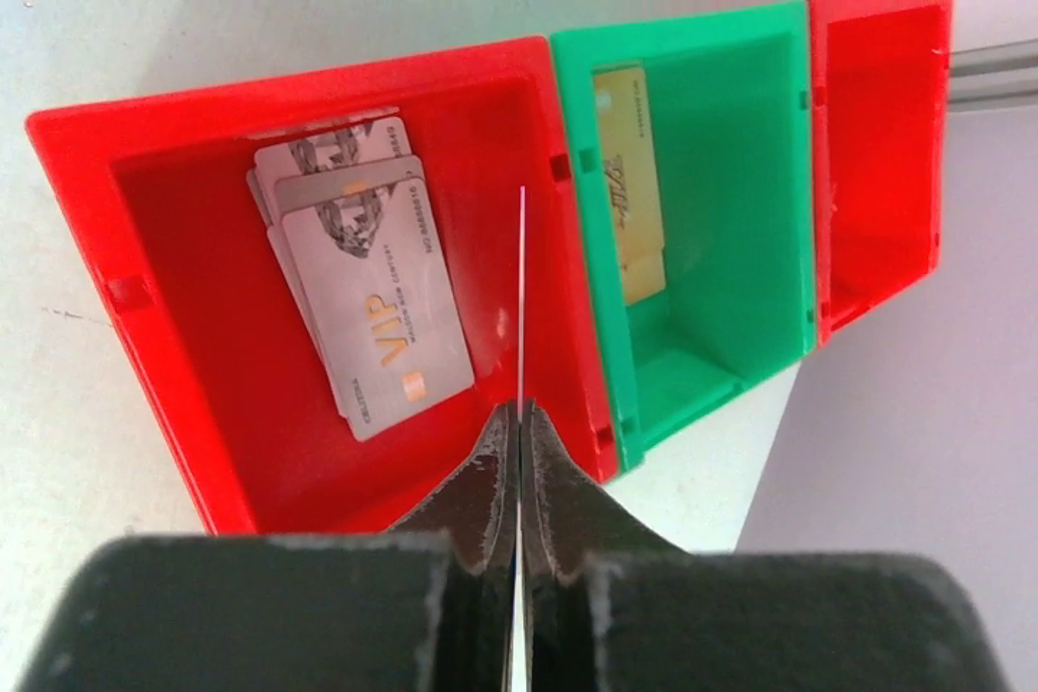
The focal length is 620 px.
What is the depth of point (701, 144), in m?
0.274
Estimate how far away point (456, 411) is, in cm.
25.9
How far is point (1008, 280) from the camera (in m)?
0.392
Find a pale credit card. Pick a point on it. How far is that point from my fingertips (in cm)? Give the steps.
Where the fingertips would meet: at (519, 417), depth ≈ 14.9 cm
Pale credit card: at (361, 238), depth ≈ 21.7 cm
Forward = object depth − fingertip depth = 21.7 − 14.9 = 6.8 cm
Right of the fingertips ≈ -5.6 cm
Down from the fingertips ≈ -5.5 cm
Total distance = √(forward² + right² + down²) = √(6.8² + (-5.6)² + (-5.5)²) = 10.4 cm
